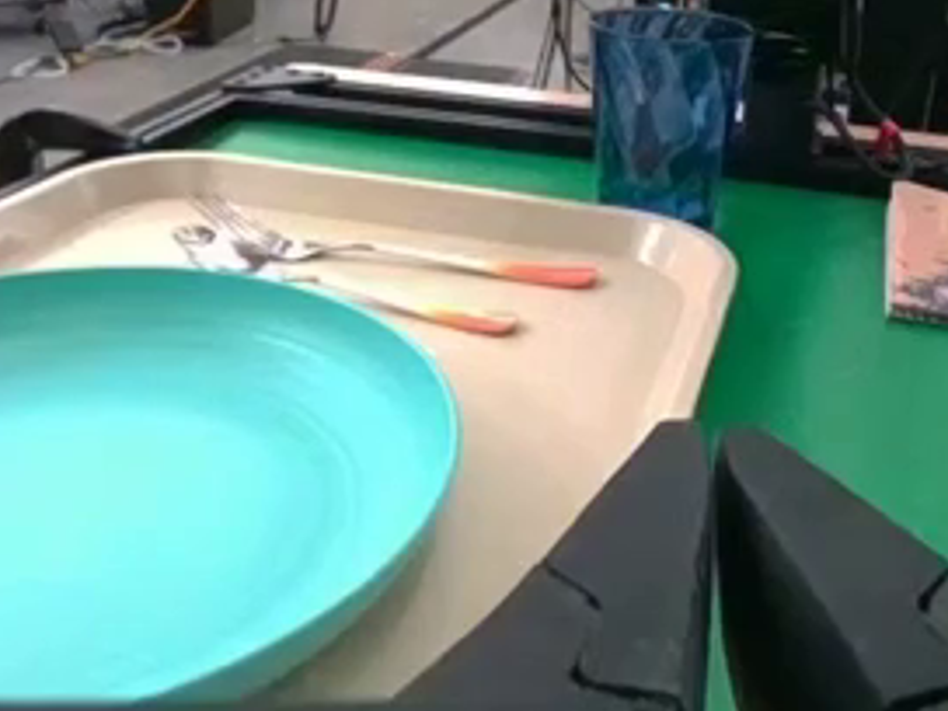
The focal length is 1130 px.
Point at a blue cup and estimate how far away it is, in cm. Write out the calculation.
Position in the image: (667, 50)
Opposite edges: (595, 96), (728, 124)
Apparent span = sqrt((728 - 595)**2 + (124 - 96)**2) = 136 px
Actual span ~ 7.3 cm
Distance from the camera = focal length * actual span / apparent span = 1130 * 7.3 / 136 = 60.7 cm
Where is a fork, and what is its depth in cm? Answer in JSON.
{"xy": [291, 249], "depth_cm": 56.8}
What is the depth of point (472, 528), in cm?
37.3
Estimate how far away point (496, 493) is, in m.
0.392
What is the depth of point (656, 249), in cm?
57.7
